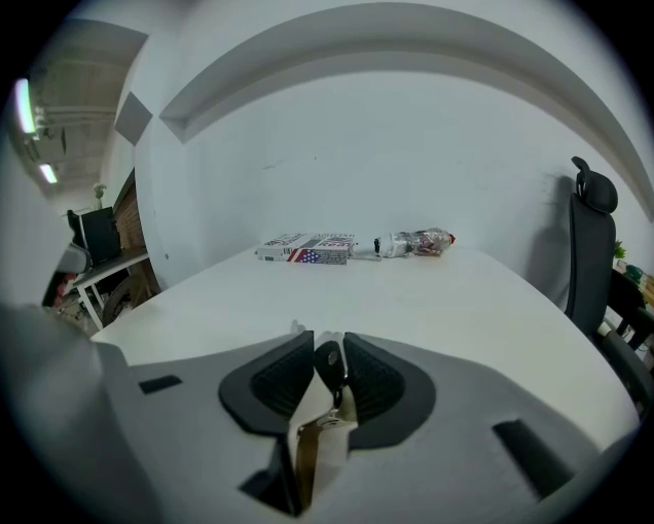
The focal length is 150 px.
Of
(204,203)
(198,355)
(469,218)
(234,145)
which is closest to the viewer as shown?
(198,355)

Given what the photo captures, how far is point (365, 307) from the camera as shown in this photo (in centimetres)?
21.8

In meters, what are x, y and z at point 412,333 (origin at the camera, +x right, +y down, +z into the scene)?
(0.103, 0.086, 0.163)

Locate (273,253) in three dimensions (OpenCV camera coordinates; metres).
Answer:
(-0.147, -0.022, 0.408)

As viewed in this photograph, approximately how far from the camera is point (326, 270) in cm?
34.0

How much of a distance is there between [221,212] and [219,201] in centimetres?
5.3

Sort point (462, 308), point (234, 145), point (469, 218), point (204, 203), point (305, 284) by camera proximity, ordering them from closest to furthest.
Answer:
point (462, 308), point (305, 284), point (469, 218), point (234, 145), point (204, 203)

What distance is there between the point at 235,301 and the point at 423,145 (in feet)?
1.965

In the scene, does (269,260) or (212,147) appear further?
(212,147)

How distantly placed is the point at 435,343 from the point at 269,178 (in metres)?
0.624

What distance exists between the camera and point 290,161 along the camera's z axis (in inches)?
18.01

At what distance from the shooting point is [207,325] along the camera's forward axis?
18.6 cm

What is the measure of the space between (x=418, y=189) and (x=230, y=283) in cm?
54.7

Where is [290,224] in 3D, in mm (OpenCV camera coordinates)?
(-133, -134, 544)

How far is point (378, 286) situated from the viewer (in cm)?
26.5

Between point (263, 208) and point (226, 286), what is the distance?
14.36 inches

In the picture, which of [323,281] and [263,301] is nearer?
[263,301]

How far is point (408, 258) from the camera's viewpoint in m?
0.364

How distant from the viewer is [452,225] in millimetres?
394

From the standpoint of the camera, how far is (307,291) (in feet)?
0.871

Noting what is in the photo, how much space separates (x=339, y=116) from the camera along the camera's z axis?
365mm

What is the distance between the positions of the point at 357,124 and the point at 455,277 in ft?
1.589

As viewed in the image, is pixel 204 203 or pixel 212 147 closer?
pixel 212 147
